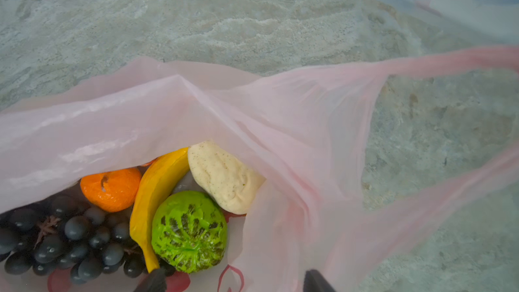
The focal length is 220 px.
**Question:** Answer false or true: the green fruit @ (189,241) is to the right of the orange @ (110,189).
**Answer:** True.

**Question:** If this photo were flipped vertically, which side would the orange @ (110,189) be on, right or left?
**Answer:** Left.

